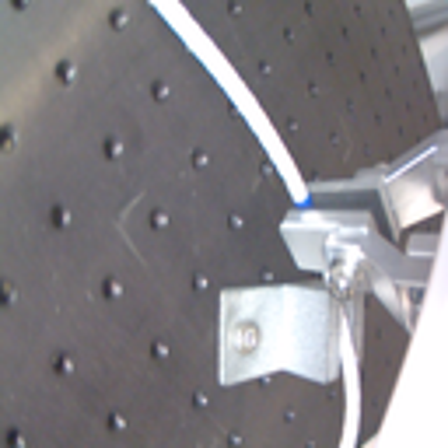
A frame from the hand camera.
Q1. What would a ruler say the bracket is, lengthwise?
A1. Around 4.7 cm.

